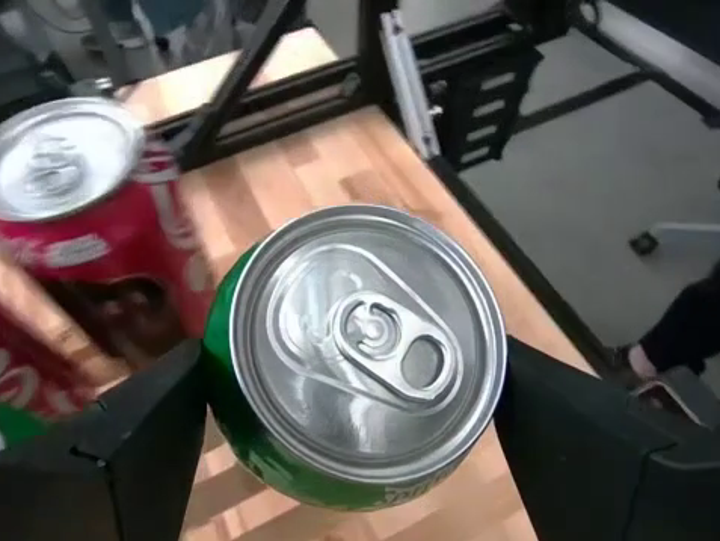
lens-to-green can distance (inches):
3.6
width (the green can) (inches):
2.4
